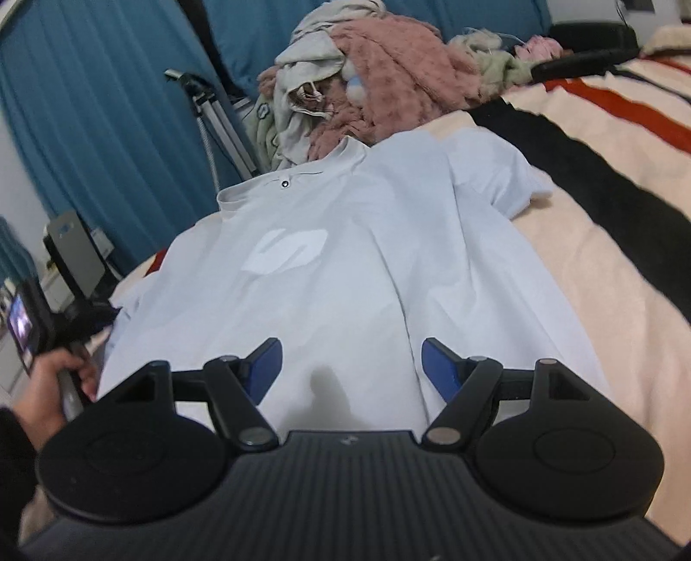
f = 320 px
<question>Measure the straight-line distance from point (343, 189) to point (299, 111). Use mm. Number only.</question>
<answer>748</answer>
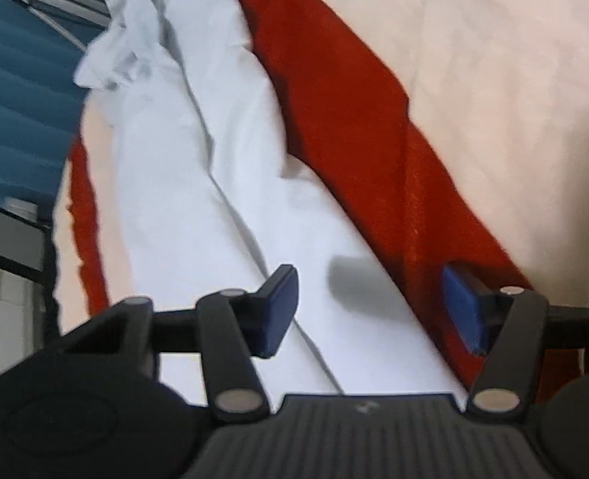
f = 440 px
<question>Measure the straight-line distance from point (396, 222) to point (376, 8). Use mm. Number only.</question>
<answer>138</answer>
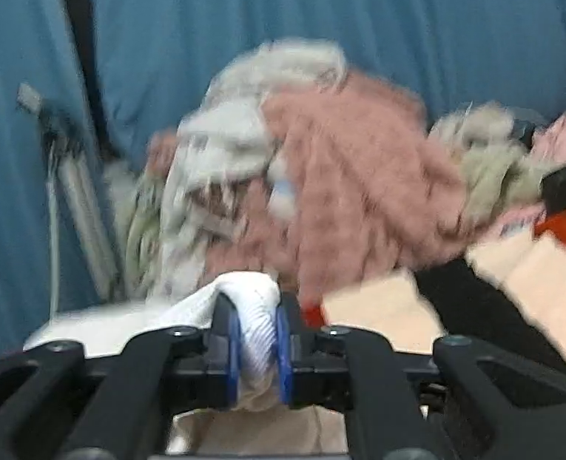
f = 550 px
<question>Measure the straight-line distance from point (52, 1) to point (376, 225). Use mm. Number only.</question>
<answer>1302</answer>
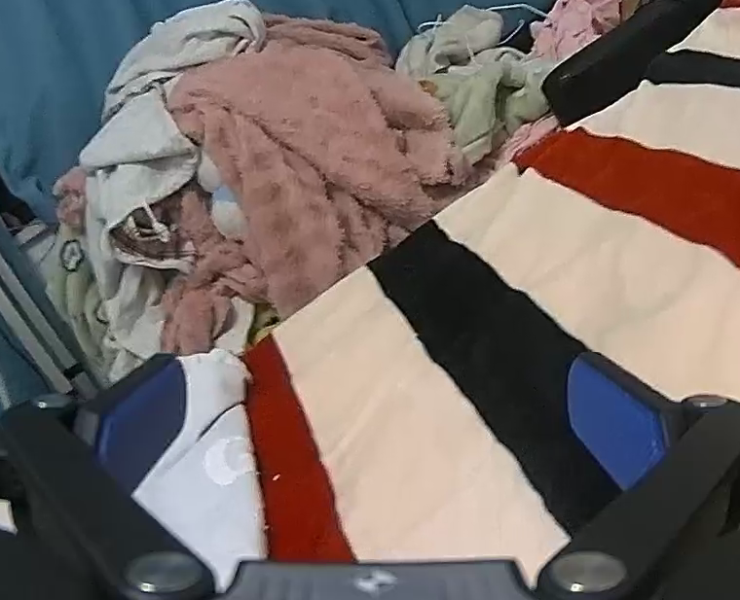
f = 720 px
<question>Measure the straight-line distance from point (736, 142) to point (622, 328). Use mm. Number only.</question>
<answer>236</answer>
